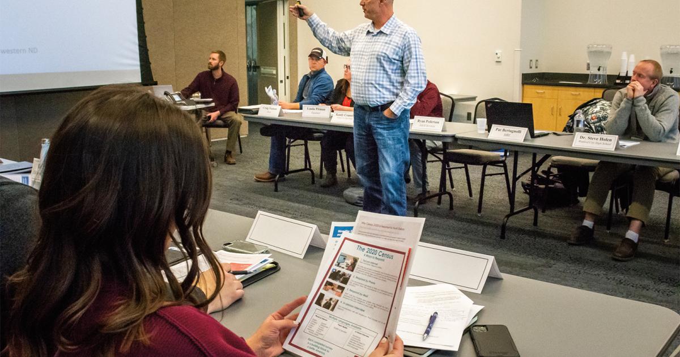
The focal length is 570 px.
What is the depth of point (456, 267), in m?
1.39
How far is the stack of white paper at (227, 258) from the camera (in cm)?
146.8
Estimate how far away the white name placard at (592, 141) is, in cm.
320.1
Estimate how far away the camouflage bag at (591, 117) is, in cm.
363.3
